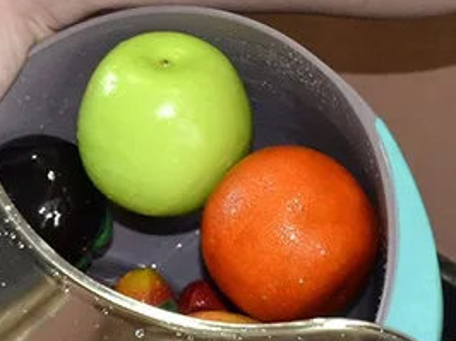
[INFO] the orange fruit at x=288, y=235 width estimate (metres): 0.076
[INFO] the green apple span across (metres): 0.079
